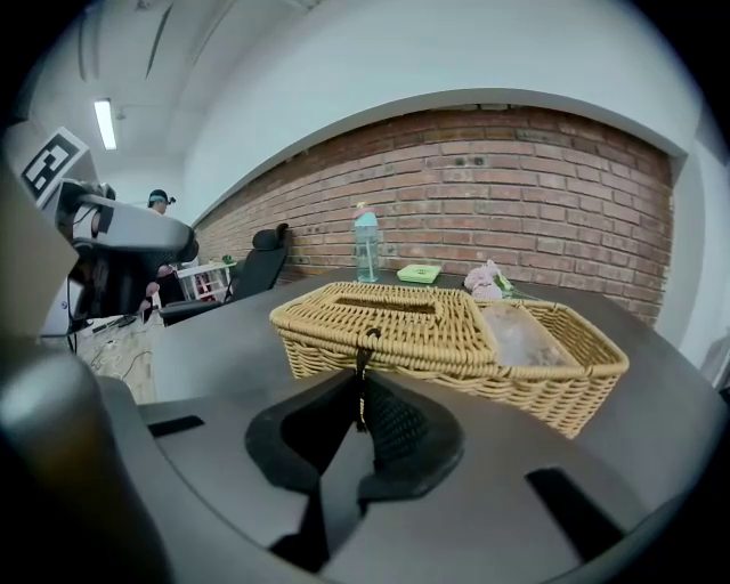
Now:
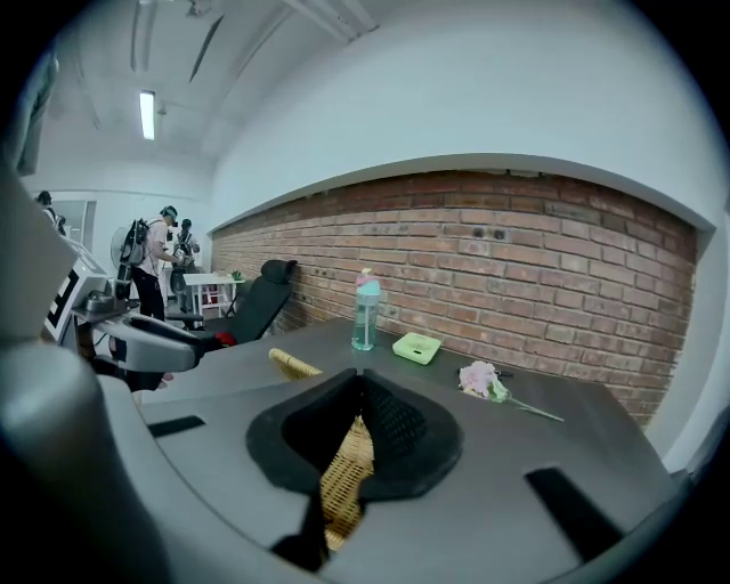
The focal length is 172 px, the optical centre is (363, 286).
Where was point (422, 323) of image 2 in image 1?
[420, 254]
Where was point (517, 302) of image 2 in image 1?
[505, 219]
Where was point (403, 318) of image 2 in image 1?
[401, 253]
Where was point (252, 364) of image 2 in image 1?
[265, 306]
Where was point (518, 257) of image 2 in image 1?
[499, 179]
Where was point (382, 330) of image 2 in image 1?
[383, 269]
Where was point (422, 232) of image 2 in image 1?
[407, 169]
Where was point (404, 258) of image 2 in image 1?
[394, 196]
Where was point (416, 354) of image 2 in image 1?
[421, 274]
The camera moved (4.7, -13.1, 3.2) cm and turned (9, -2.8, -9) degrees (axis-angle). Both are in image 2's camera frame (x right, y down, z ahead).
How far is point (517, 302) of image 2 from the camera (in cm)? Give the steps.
Match in image 1: (505, 219)
Lens distortion: too large to triangulate
Estimated depth ≈ 46.2 cm
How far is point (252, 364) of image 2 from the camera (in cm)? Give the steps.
Match in image 1: (265, 306)
Lens distortion: too large to triangulate
Estimated depth ≈ 39.9 cm
